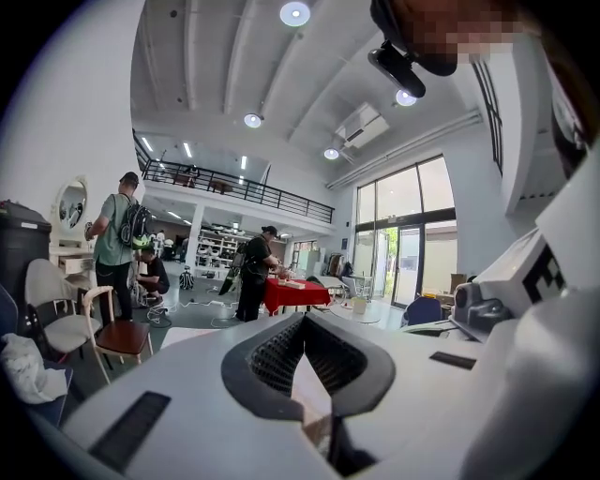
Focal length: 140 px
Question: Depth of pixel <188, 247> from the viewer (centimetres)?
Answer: 369.7 cm.

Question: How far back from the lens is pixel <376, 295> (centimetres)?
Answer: 431.8 cm.

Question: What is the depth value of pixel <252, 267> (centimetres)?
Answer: 191.6 cm.

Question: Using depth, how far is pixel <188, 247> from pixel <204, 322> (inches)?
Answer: 123.0 in.

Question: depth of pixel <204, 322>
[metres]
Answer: 1.629 m.

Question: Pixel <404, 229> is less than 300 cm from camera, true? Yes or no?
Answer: No.

